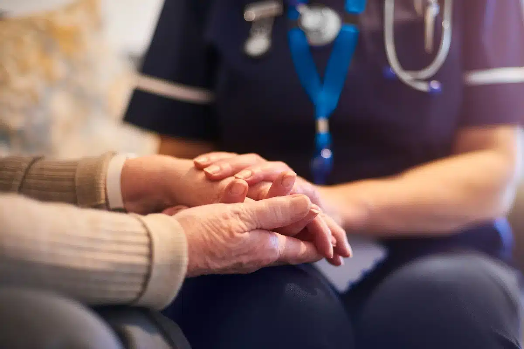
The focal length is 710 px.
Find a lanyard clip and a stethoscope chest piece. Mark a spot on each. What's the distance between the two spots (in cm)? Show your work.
Lanyard clip: pixel (322, 158), depth ≈ 84.6 cm
Stethoscope chest piece: pixel (319, 24), depth ≈ 84.0 cm
Difference across the image ≈ 15.9 cm
Depth difference = 84.6 − 84.0 = 0.6 cm
Straight-line distance = √(difference across the image² + depth difference²) = √(15.9² + 0.6²) = 15.9 cm
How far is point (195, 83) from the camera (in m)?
0.911
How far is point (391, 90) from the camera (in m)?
0.844
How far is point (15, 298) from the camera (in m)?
0.521
